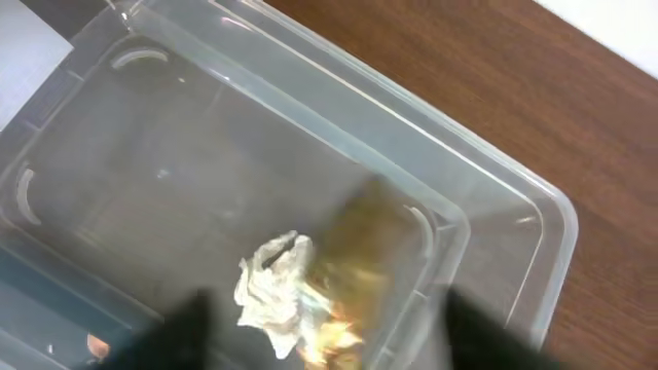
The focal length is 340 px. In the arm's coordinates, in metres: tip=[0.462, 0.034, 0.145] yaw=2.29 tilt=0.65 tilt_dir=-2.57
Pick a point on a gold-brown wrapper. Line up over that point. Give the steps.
Gold-brown wrapper: at (360, 261)
Spot straight below the gripper: (306, 273)
Gap right in the picture ≈ 0.041 m
Gap up in the picture ≈ 0.006 m
Picture right, in the arm's axes = (cos(yaw), sin(yaw)) = (cos(2.29), sin(2.29)) = (-0.659, 0.752)
Picture up, in the arm's axes = (-sin(yaw), cos(yaw)) = (-0.752, -0.659)
Move = gap right * picture right + gap up * picture up = 0.041 * (-0.659, 0.752) + 0.006 * (-0.752, -0.659) = (-0.032, 0.027) m
Target = tip + move = (0.462, 0.034) + (-0.032, 0.027) = (0.430, 0.061) m
Distance to move = sqrt((-0.032)^2 + 0.027^2) = 0.042 m
Already lined up (within 0.02 m)? 0.042 >= 0.02, so no
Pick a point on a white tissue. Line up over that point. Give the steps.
White tissue: at (269, 293)
Spot straight below the gripper: (306, 273)
Gap right in the picture ≈ -0.023 m
Gap up in the picture ≈ -0.012 m
Picture right, in the arm's axes = (cos(yaw), sin(yaw)) = (cos(2.29), sin(2.29)) = (-0.659, 0.752)
Picture up, in the arm's axes = (-sin(yaw), cos(yaw)) = (-0.752, -0.659)
Move = gap right * picture right + gap up * picture up = -0.023 * (-0.659, 0.752) + (-0.012) * (-0.752, -0.659) = (0.024, -0.009) m
Target = tip + move = (0.462, 0.034) + (0.024, -0.009) = (0.486, 0.025) m
Distance to move = sqrt(0.024^2 + (-0.009)^2) = 0.026 m
Already lined up (within 0.02 m)? 0.026 >= 0.02, so no
